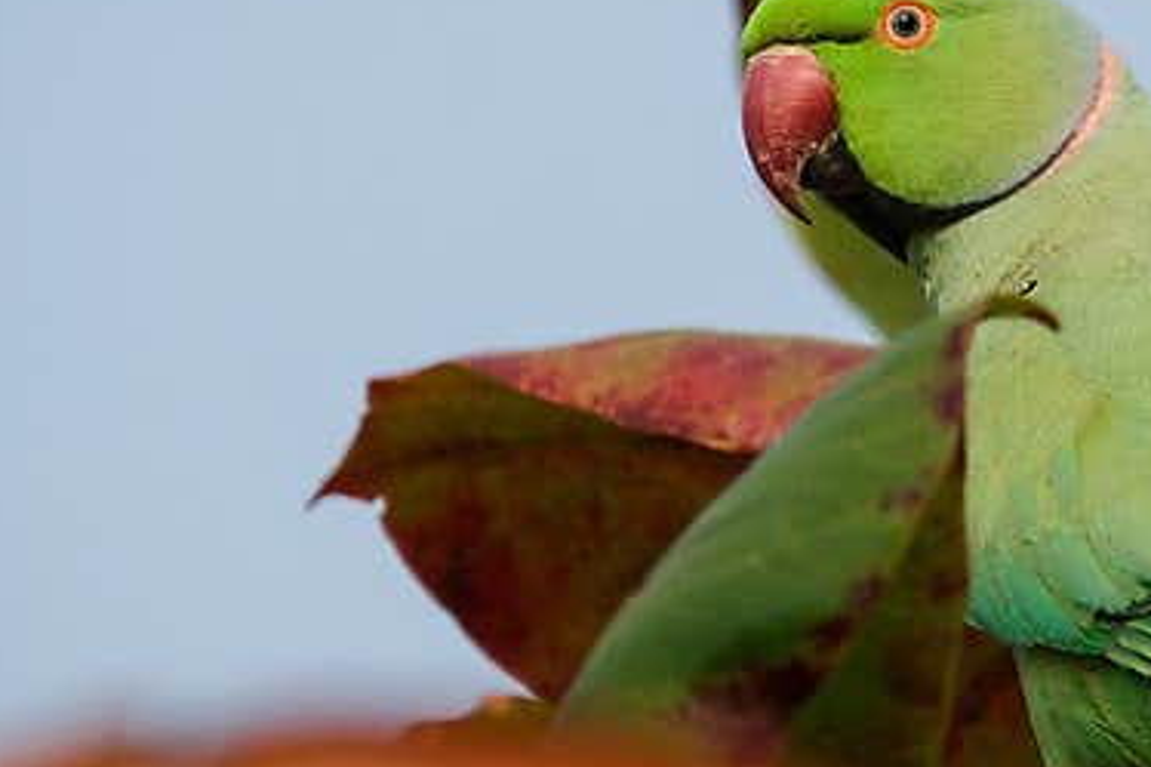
### What's the camera depth reading for the large green leaf at (814,596)? [m]
Roughly 0.576 m

